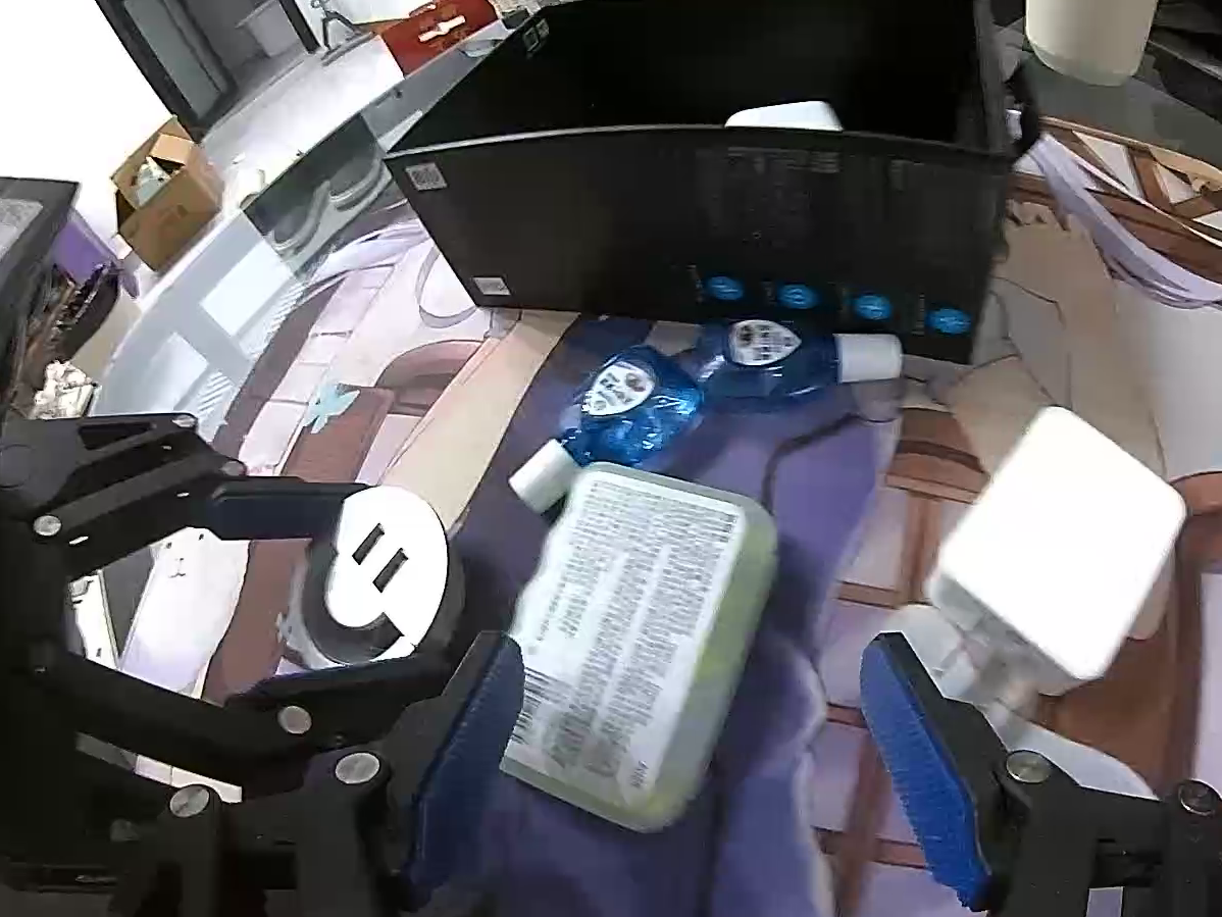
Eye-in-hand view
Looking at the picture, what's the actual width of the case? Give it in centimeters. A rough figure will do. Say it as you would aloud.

Five centimetres.

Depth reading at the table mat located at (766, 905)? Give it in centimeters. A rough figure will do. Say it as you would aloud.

Twelve centimetres.

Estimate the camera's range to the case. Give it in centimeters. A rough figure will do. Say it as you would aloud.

Thirteen centimetres.

